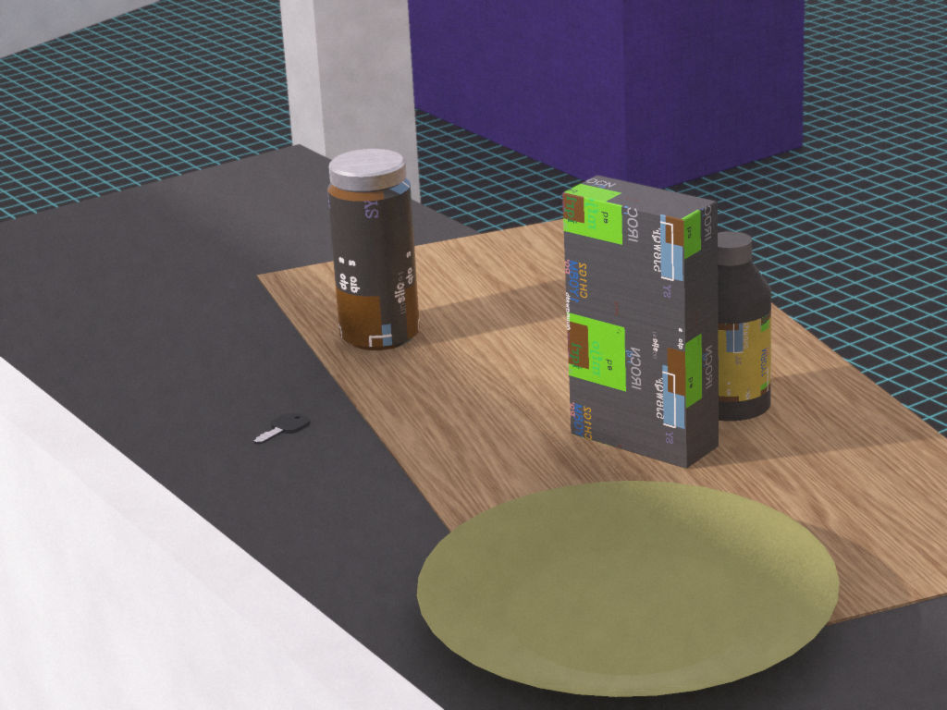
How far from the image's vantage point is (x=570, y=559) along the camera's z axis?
54.36 inches

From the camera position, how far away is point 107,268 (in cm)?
187.0

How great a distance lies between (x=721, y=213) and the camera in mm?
4269

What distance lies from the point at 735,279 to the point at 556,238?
37.8 cm

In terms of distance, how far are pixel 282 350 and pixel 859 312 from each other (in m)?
2.266

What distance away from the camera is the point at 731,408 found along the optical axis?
1.547 m

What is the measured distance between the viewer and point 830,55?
512.7cm

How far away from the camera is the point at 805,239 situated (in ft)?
13.536

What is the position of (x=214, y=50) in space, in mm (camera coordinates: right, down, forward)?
(-626, -735, 5412)

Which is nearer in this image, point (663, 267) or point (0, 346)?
point (663, 267)

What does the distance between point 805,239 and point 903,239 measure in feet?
0.587

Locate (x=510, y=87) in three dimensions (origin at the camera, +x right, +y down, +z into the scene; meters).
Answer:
(0.077, -0.547, 4.585)

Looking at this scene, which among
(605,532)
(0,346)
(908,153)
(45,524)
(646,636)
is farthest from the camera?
(908,153)

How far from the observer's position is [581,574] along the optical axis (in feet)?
4.474

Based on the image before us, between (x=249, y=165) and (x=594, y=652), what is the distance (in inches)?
35.98

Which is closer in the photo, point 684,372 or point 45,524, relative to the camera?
point 45,524

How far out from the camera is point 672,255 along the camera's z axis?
4.694ft

